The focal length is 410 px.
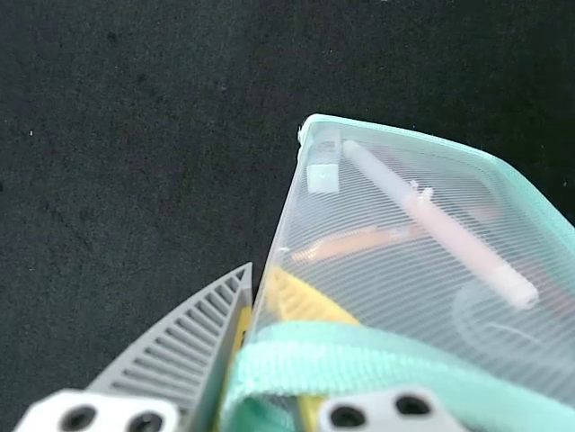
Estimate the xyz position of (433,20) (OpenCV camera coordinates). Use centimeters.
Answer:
(9.7, -11.8, 25.4)

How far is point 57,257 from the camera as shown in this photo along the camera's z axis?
269 mm

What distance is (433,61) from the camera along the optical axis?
0.257 meters

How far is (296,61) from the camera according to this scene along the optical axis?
0.256 meters

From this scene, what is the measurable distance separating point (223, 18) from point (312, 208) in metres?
0.130

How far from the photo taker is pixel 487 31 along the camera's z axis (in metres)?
0.255

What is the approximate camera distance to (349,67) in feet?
0.843

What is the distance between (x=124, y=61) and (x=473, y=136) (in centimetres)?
22.5

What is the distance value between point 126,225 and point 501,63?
10.23 inches

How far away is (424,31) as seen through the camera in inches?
10.04

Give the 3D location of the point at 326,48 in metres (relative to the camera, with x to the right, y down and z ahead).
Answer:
(0.031, -0.102, 0.256)

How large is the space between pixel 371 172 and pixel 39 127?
209 mm

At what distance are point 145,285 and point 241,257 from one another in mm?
66

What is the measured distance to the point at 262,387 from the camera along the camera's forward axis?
88mm

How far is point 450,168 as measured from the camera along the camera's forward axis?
9.90 inches

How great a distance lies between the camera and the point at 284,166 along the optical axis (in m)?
0.263

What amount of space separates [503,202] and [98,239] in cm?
25.4

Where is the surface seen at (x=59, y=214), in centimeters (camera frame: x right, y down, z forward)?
(-14.1, 0.2, 26.5)
